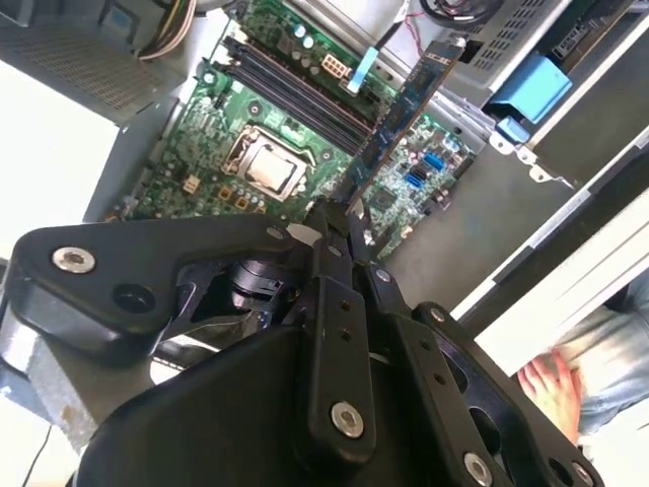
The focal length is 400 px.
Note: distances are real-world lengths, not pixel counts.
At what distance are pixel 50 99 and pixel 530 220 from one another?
0.984ft

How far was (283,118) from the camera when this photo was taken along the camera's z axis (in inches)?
13.73

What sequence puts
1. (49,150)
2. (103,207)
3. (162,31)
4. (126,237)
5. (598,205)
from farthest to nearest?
(162,31), (103,207), (598,205), (49,150), (126,237)

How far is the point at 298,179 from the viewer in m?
0.375

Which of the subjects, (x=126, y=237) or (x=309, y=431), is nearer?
(x=309, y=431)

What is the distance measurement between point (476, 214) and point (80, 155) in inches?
11.40

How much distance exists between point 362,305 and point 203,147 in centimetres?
30.3

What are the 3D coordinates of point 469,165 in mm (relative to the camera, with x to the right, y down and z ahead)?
(137, -72, 377)

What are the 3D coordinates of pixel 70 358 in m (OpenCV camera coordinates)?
(-0.041, 0.019, 0.064)

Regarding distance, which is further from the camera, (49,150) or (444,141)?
(444,141)

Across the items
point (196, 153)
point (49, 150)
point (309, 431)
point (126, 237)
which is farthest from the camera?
point (196, 153)

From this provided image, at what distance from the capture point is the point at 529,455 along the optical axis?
81 mm

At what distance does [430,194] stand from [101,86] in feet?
0.943

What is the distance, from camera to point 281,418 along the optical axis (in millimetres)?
66

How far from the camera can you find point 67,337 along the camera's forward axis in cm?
6.4

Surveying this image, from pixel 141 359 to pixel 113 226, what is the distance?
0.028 meters

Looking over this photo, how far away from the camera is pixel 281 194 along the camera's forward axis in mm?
380

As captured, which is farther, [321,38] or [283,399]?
[321,38]

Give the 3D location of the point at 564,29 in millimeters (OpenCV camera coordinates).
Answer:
(123, -108, 202)

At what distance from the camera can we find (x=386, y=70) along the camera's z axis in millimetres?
343

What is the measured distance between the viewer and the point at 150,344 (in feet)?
0.222

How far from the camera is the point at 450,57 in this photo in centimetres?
13.9

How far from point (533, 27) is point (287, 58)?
181 mm
